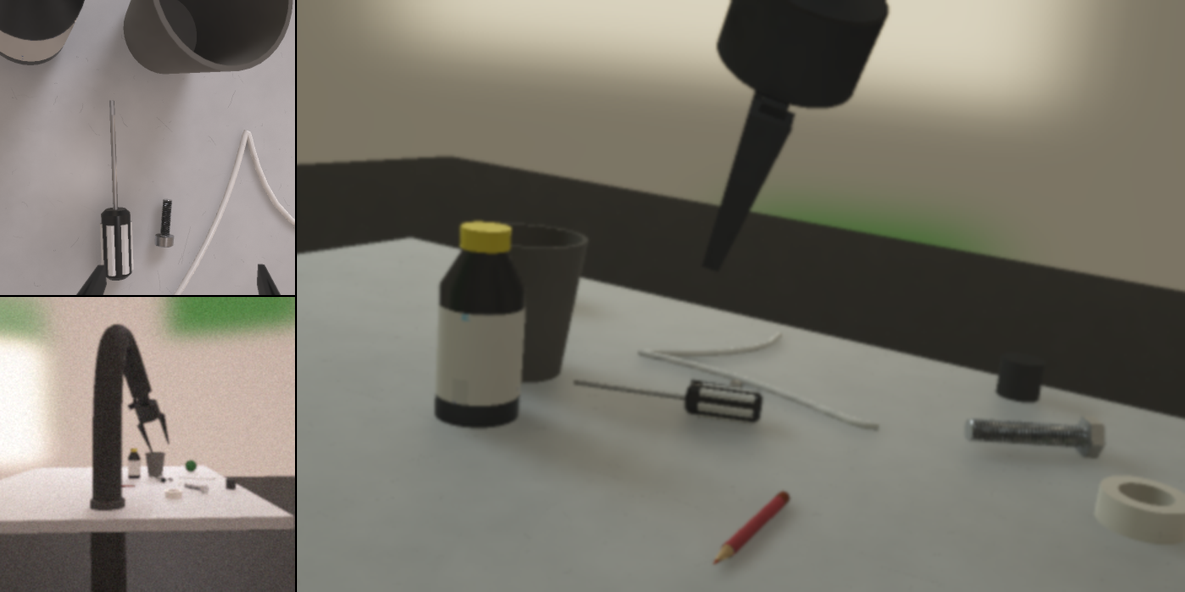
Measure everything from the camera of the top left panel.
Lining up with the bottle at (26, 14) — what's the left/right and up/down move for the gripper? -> Slide 2.6 inches to the left and 4.4 inches up.
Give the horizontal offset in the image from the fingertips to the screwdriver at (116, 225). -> From here, 2.0 inches to the left.
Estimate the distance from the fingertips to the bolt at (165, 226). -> The bolt at (165, 226) is 4.8 inches away.
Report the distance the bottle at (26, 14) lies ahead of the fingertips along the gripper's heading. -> The bottle at (26, 14) is 1.3 inches ahead.
